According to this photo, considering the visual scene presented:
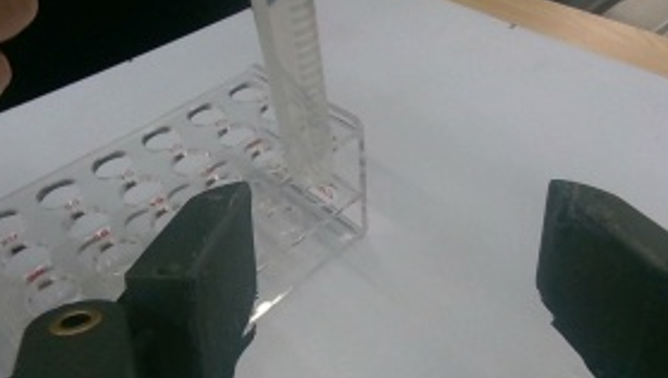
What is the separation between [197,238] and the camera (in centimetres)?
8.2

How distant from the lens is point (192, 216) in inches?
3.55

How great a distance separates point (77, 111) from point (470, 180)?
0.278 metres

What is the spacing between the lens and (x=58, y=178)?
0.731ft

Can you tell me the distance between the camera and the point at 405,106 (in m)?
0.360

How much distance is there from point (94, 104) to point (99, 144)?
5.1cm

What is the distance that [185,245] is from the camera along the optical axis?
3.15 inches

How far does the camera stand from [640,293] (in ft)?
0.240

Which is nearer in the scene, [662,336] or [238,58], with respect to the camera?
[662,336]

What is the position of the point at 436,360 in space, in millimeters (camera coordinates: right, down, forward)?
(45, 75, 220)

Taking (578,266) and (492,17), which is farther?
(492,17)

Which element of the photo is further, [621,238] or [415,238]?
[415,238]

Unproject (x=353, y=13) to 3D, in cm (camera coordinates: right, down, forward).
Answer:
(1.8, -15.5, 47.1)

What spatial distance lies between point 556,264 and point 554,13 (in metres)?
0.460

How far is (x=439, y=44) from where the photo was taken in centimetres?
42.1

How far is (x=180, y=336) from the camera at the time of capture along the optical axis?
73 millimetres

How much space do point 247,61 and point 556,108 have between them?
0.235 metres
